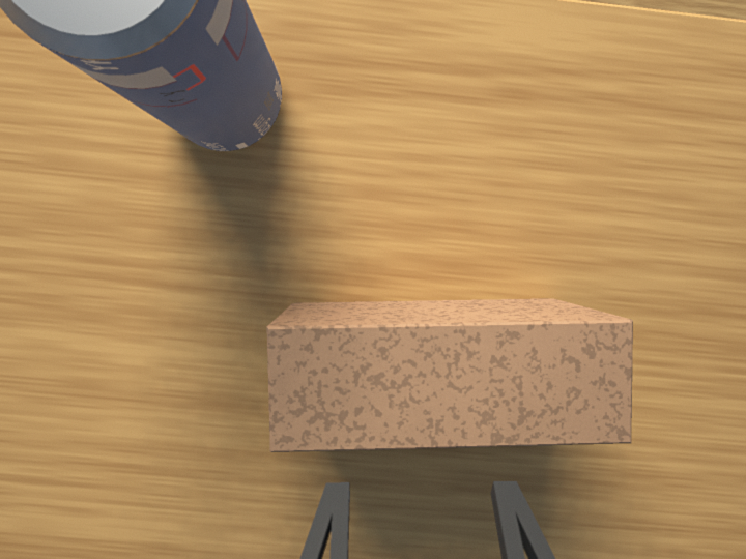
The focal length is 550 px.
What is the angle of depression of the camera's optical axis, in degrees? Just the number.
86
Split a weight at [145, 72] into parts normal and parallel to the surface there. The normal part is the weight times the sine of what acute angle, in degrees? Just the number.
0
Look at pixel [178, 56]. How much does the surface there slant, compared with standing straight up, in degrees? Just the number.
0
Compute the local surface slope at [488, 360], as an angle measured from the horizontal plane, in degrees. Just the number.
0
